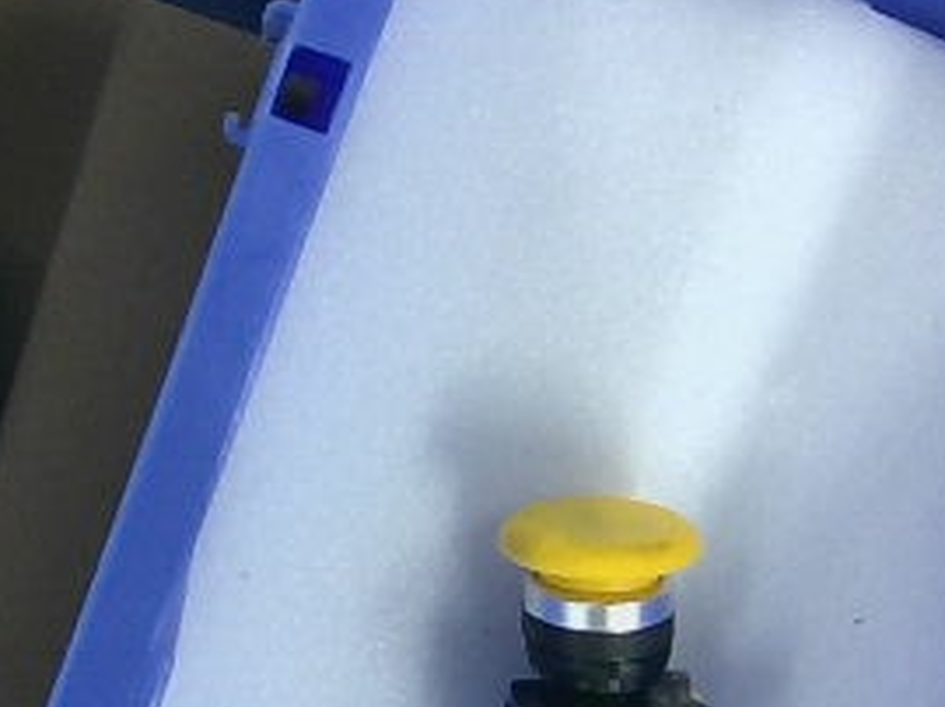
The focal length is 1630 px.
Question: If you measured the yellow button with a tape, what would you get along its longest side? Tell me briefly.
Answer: 38 millimeters.

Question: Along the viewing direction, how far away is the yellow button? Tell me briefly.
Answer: 309 millimeters from the camera.

